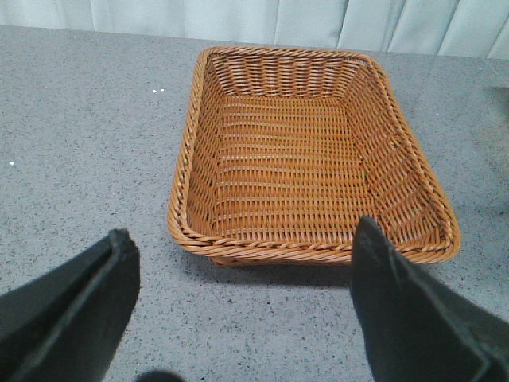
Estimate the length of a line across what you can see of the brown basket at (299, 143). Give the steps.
Real size ≈ 23.9 cm
Edge pixels: (179, 156), (424, 156)
Size in the image = 424 − 179 = 245 px
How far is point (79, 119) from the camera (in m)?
0.497
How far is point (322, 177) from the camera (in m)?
0.434
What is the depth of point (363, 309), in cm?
10.5
